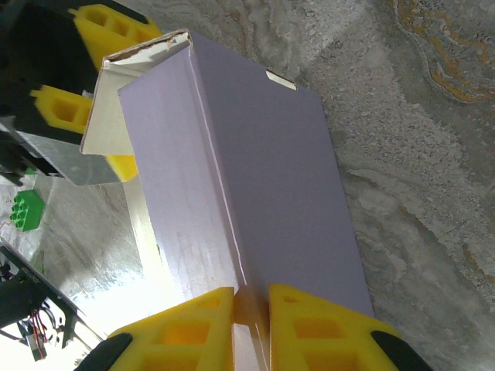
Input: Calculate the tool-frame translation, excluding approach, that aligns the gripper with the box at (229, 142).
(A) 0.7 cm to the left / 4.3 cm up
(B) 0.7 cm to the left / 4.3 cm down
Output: A
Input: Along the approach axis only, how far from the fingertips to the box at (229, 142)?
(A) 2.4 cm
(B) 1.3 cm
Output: A
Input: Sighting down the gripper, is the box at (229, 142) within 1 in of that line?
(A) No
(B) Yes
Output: A
